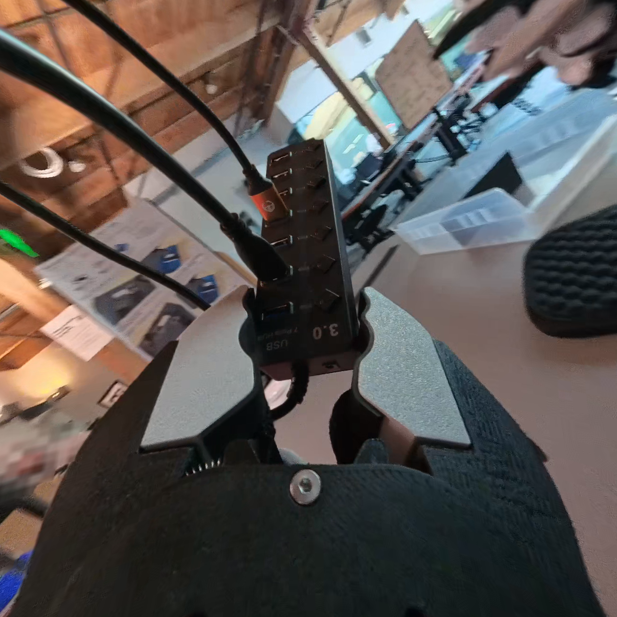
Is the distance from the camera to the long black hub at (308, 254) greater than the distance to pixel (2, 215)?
no
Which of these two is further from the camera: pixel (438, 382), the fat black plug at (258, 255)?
I think the fat black plug at (258, 255).
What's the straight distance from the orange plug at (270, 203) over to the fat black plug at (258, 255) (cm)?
4.5 cm or so.
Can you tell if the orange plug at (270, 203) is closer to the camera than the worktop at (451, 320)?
yes
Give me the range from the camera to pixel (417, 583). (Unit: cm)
Looks like 3.9 cm.
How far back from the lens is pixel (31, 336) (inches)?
Pixel (31, 336) sits about 191.6 in away.
